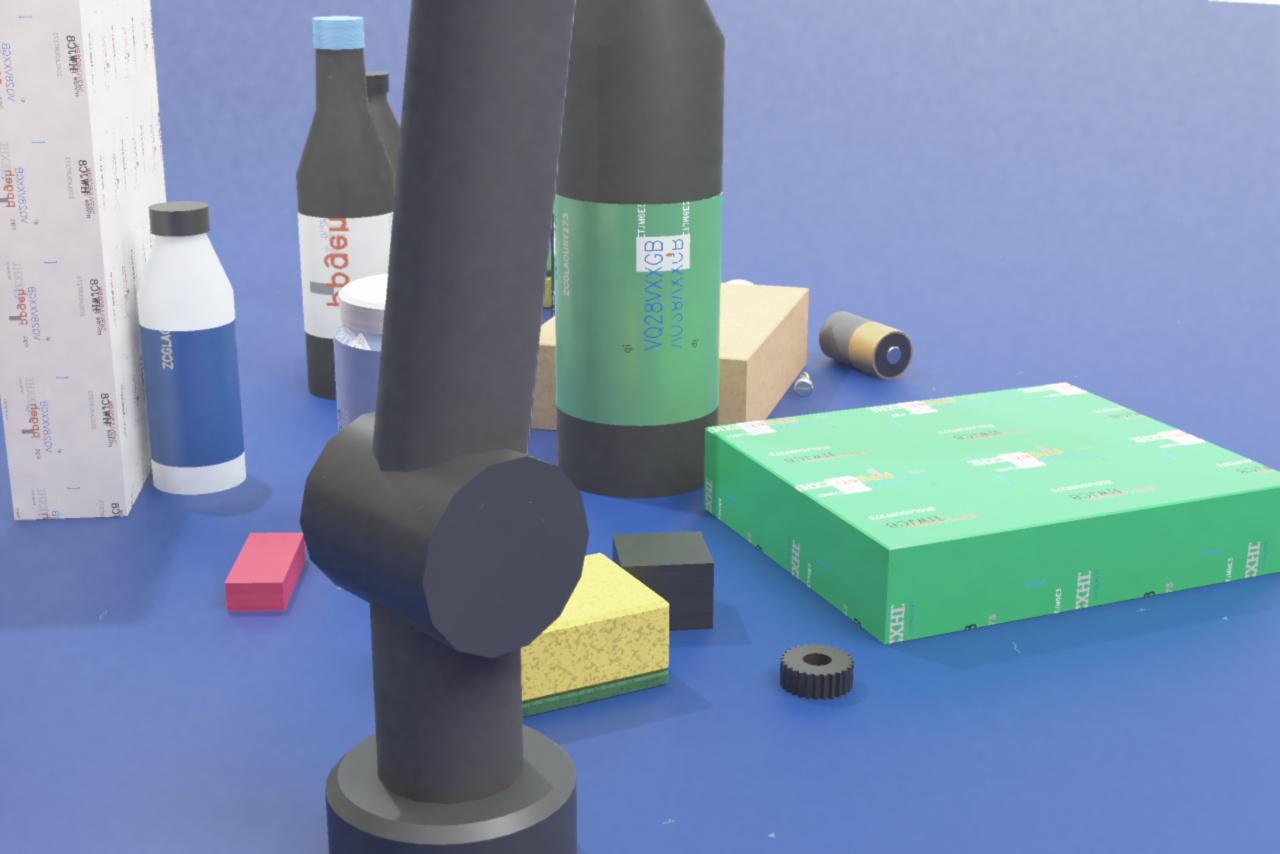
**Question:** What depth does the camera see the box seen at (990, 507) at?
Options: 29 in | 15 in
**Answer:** 29 in

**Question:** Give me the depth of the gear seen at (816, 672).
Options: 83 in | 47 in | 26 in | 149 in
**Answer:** 26 in

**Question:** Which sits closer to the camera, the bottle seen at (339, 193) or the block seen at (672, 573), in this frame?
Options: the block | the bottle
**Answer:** the block

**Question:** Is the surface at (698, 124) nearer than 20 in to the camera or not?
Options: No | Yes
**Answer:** No

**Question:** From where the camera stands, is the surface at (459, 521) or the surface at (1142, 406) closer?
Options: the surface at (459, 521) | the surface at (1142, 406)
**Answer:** the surface at (459, 521)

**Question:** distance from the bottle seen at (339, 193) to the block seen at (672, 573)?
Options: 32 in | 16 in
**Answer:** 16 in

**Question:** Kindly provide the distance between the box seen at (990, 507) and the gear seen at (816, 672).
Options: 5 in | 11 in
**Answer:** 5 in

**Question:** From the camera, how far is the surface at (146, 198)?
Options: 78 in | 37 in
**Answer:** 37 in

